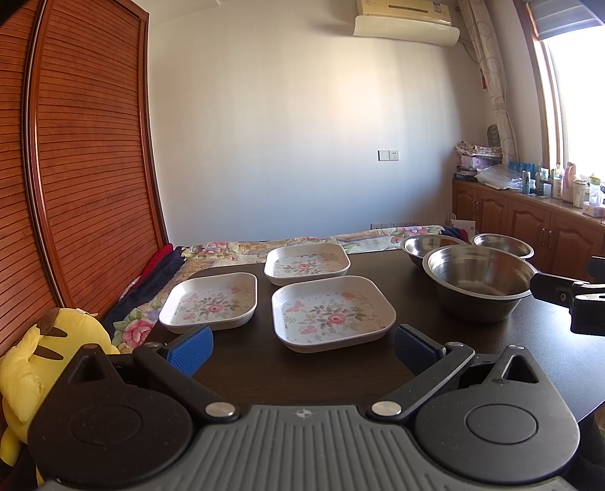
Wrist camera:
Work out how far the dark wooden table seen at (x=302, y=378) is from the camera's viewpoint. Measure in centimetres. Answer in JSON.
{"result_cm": 26.2}
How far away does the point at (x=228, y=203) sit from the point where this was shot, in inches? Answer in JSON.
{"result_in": 83.4}
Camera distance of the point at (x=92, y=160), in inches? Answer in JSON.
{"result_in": 28.1}
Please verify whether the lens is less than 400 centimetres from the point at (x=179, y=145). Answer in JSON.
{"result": true}
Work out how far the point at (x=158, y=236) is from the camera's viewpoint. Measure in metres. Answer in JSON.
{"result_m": 1.206}
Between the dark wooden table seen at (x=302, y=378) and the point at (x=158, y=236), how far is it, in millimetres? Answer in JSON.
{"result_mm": 1197}
